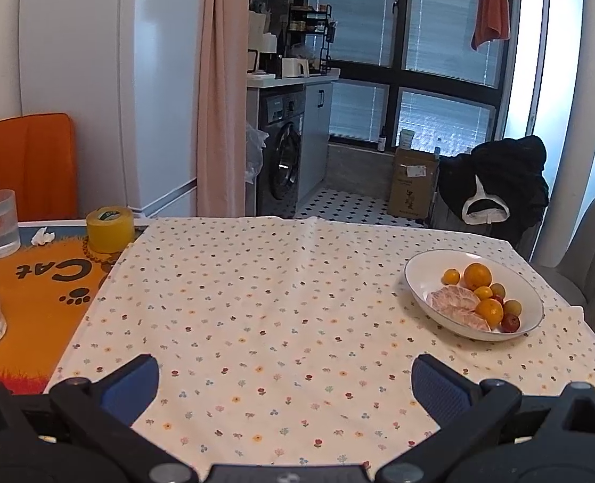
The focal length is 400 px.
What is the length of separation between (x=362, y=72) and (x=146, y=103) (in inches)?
87.98

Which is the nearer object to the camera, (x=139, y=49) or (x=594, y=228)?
(x=139, y=49)

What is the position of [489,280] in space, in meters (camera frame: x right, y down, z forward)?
(0.285, 0.055, 0.539)

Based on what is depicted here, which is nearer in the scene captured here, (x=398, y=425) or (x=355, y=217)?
(x=398, y=425)

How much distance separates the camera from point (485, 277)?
0.54 metres

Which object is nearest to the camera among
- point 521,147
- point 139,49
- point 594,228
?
point 139,49

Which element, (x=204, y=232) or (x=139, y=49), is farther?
(x=139, y=49)

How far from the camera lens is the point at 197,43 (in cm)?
119.0

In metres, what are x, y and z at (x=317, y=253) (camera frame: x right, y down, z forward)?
(0.032, 0.019, 0.637)

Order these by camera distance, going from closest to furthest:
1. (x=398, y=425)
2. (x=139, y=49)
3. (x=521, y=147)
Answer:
(x=398, y=425) → (x=139, y=49) → (x=521, y=147)

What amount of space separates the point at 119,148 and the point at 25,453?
1.13 m

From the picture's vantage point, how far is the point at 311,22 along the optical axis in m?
2.69

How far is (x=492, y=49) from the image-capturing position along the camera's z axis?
7.949 ft

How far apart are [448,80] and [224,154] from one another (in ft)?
6.74

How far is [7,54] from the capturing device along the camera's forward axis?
964mm

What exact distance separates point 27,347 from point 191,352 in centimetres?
20.4

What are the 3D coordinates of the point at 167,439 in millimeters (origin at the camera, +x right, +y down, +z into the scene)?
(-114, 173, 304)

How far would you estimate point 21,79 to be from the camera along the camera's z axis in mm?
1030

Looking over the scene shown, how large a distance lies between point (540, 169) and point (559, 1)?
102.7 cm

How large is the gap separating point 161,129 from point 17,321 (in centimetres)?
85.0

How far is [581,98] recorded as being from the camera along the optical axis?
1.12 metres

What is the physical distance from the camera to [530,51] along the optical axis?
1.88 m

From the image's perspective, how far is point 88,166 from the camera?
3.564 ft
